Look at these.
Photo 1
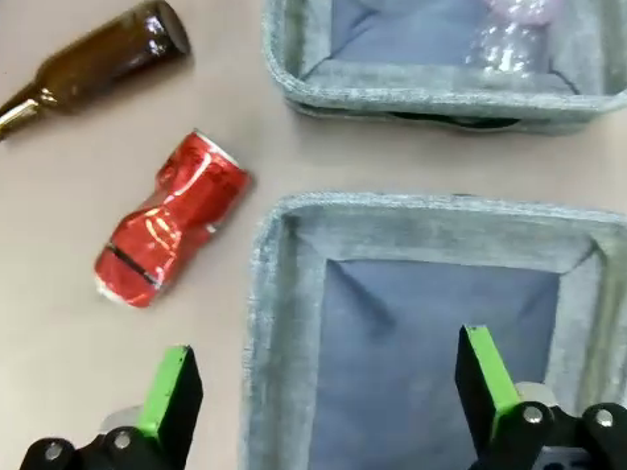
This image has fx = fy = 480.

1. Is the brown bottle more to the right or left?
Left.
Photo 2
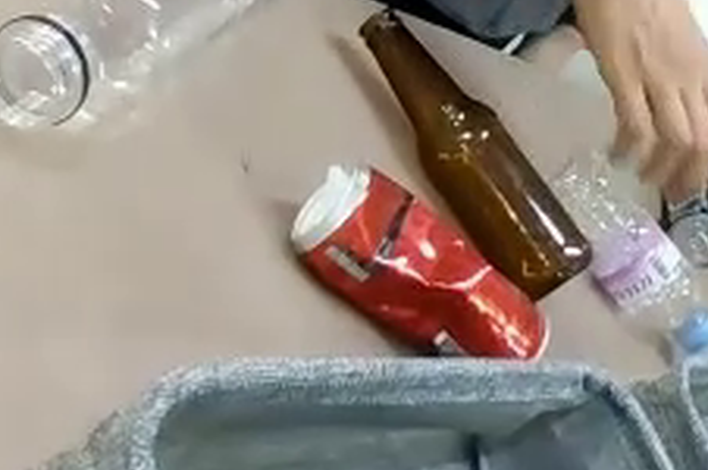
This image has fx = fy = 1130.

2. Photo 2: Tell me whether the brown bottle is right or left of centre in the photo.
Right.
